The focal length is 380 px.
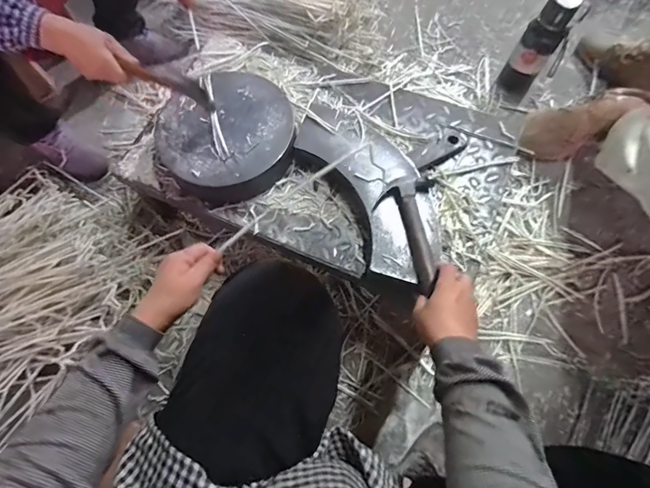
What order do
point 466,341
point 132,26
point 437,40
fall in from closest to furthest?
point 466,341, point 132,26, point 437,40

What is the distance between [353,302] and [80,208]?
632 mm

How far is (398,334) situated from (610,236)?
1.719 feet

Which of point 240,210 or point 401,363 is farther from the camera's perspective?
point 401,363

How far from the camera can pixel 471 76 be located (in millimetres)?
1042

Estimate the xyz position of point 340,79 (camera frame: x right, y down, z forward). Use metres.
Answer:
(0.032, -0.347, 0.784)

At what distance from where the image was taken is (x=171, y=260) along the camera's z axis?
48.0cm

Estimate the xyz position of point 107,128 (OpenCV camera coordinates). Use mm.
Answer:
(-622, -330, 1039)

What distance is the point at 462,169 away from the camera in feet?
2.326

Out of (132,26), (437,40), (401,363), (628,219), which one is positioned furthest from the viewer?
(437,40)

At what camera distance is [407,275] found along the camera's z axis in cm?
60.0

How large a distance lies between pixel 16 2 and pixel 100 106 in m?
0.483

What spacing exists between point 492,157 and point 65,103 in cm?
115.5

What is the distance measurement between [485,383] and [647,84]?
982 millimetres

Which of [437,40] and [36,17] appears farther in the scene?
[437,40]

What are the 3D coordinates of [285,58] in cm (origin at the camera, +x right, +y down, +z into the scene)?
(-8.7, -40.8, 81.1)

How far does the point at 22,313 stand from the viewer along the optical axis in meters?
0.687

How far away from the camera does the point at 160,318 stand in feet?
1.483

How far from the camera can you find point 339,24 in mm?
936

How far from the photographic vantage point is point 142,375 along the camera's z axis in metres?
0.429

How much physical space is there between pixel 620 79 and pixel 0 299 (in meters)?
1.491

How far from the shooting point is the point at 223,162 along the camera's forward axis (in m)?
0.653

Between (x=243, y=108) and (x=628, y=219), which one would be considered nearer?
(x=243, y=108)
